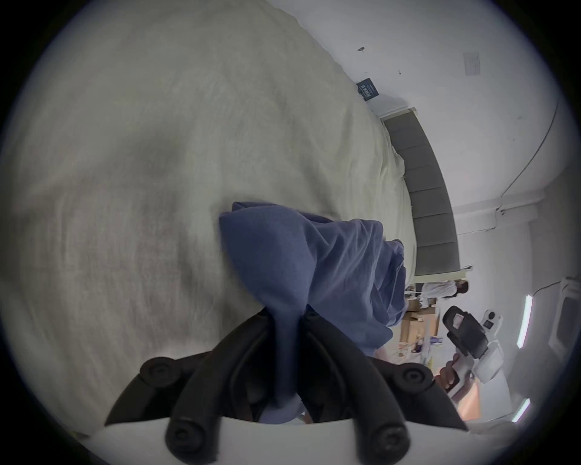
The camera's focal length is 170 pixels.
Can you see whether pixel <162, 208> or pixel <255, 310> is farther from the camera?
That's pixel <255, 310>.
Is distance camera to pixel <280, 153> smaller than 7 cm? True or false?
False.
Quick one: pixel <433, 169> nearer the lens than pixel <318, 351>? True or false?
False.
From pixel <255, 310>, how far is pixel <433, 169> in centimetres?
Estimated: 117.5 cm.
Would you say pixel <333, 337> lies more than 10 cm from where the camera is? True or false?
False.
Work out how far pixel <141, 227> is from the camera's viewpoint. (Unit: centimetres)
6.1 cm from the camera.
